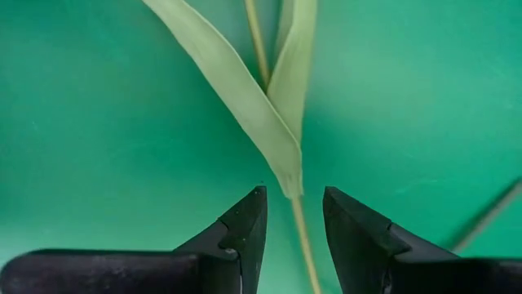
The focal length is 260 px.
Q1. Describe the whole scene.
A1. A thin tan stem with long, pale green leaves lies on a smooth green surface. Two black gripper fingers reach in from the bottom, one on each side of the stem. Part of another thin, blurry object shows at the right edge.

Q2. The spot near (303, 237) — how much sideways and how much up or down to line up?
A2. right: 0.5 in / down: 1.9 in

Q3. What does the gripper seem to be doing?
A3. Picking up a plant stem

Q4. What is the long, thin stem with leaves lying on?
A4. The leafy stem is lying on a green surface.

